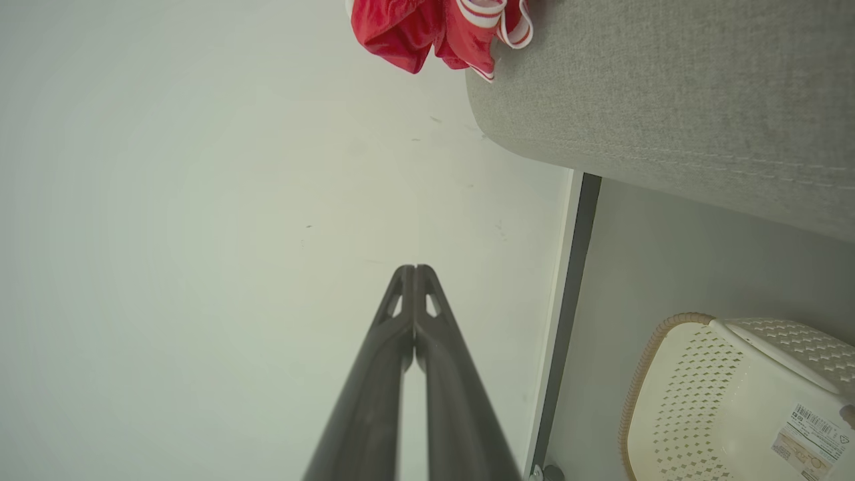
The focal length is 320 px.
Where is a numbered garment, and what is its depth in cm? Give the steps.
Pixel: (425, 22)
Endpoints: (359, 41), (530, 41)
Span in the image = 530 - 359 = 171 px
Physical span: about 11.5 cm
Distance from the camera = focal length * physical span / span in the image = 320 * 11.5 / 171 = 21.5 cm
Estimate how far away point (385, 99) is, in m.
0.537
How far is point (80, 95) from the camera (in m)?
0.469
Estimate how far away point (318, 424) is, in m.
0.845
